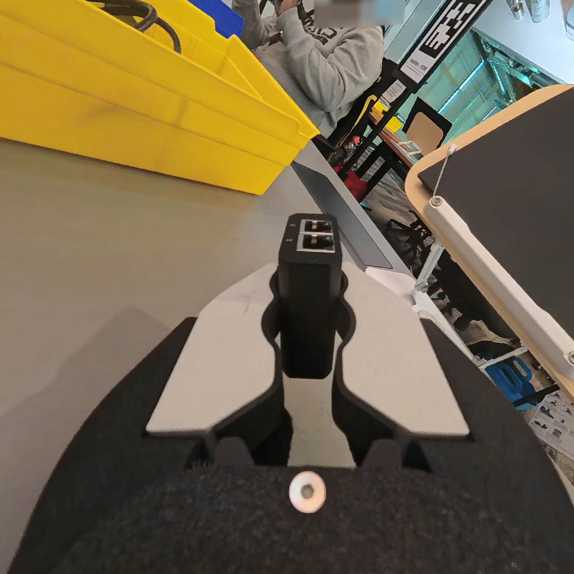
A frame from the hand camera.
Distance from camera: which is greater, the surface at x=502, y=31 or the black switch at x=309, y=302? The surface at x=502, y=31.
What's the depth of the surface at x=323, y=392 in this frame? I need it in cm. Approx. 22.9 cm.
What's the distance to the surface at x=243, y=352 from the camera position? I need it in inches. Approx. 3.2 in.
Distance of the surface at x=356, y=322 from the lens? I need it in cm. Approx. 9.0 cm.
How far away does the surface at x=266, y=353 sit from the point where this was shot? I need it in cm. Approx. 8.1 cm.
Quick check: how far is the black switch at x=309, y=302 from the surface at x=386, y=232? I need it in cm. Approx. 303.3 cm.
